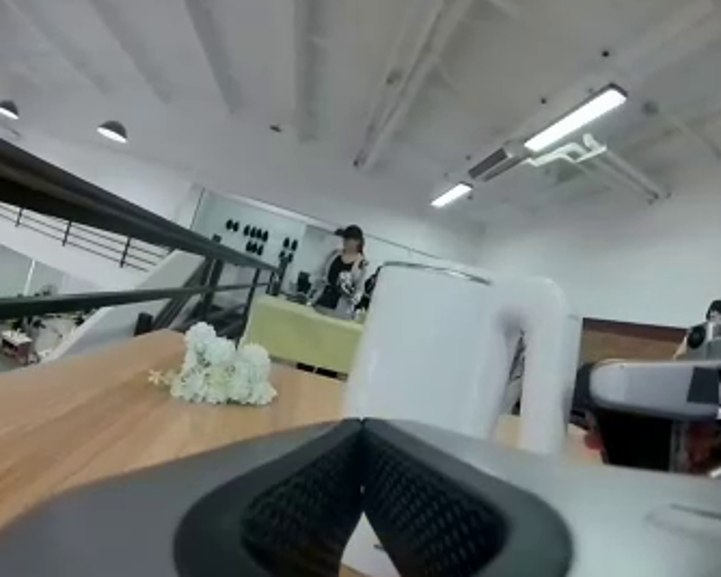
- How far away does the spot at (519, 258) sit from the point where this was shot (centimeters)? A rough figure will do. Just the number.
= 546
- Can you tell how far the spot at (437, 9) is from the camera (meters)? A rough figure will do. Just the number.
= 2.17
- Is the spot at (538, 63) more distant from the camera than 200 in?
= Nope.
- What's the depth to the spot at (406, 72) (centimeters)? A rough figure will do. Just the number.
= 317
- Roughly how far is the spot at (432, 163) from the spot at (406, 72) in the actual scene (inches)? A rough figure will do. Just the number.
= 100
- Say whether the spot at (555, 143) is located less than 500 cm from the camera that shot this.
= Yep.
